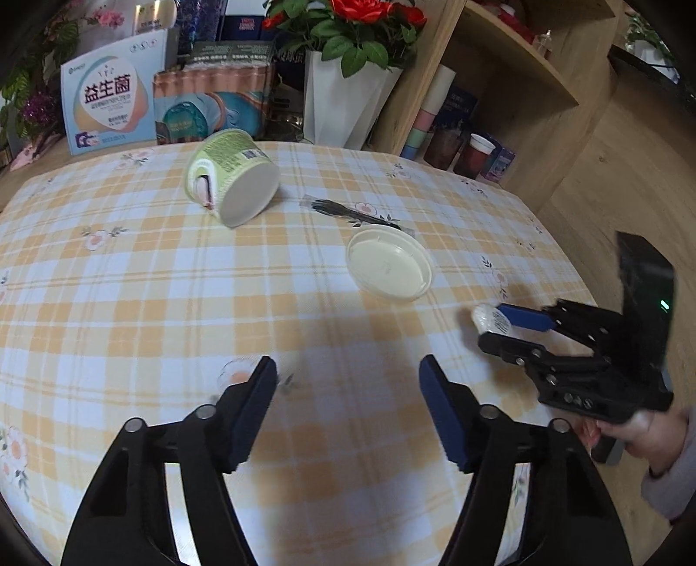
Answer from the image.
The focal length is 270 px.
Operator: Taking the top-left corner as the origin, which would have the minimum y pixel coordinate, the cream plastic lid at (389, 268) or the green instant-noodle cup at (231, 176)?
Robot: the green instant-noodle cup
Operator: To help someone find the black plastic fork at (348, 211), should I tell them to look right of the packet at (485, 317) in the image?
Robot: no
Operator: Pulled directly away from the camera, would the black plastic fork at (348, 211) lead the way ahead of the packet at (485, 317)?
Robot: yes
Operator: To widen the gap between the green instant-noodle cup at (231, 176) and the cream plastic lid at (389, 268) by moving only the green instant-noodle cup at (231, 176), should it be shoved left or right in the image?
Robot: left
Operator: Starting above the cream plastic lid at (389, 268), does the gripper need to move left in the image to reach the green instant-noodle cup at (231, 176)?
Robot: yes
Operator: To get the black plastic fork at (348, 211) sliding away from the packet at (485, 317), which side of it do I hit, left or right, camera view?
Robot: right
